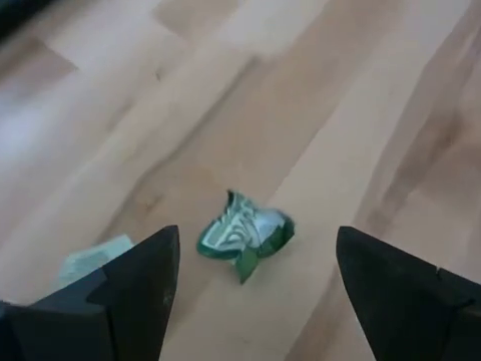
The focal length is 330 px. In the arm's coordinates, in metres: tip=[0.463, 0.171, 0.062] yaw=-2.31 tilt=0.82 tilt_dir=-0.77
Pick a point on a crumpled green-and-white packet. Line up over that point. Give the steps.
Crumpled green-and-white packet: at (244, 233)
Going straight down, the gripper lands at: (251, 264)
Offset right in the image ≈ -0.004 m
Offset up in the image ≈ 0.011 m
Image right, in the arm's axes = (cos(yaw), sin(yaw)) = (cos(-2.31), sin(-2.31)) = (-0.674, -0.739)
Image up, in the arm's axes = (-sin(yaw), cos(yaw)) = (0.739, -0.674)
Move = offset right × image right + offset up × image up = -0.004 × (-0.674, -0.739) + 0.011 × (0.739, -0.674) = (0.011, -0.004) m
Goal = tip + move = (0.463, 0.171) + (0.011, -0.004) = (0.474, 0.167) m
Length of the move = √(0.011² + (-0.004)²) = 0.012 m
Lined up already (within 0.02 m)? 0.012 < 0.02, so yes
